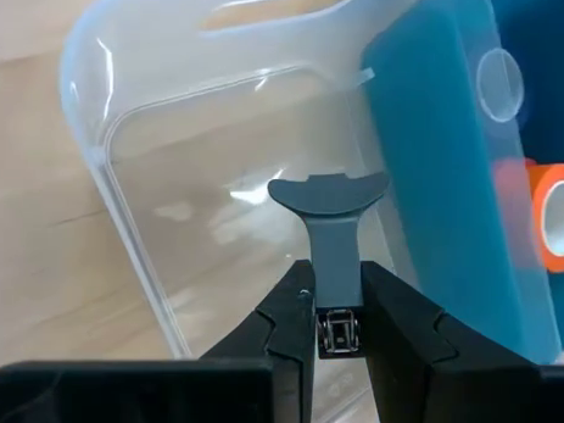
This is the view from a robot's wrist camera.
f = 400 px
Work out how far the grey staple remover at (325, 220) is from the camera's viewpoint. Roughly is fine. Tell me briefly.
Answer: Looks like 11 cm.
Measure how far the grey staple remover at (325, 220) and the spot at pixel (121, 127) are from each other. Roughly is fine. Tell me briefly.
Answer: approx 10 cm
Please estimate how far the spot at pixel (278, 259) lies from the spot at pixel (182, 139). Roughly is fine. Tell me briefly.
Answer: About 7 cm apart.
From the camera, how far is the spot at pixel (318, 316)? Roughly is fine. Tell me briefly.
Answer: That's 9 cm.
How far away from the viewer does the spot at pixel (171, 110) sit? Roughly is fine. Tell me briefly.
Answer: That's 17 cm.
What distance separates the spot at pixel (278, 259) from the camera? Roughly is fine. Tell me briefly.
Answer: Close to 20 cm.
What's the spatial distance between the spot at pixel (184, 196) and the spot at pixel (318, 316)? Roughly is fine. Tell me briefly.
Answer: About 10 cm.
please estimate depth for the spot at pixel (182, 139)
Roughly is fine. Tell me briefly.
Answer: 18 cm or so.
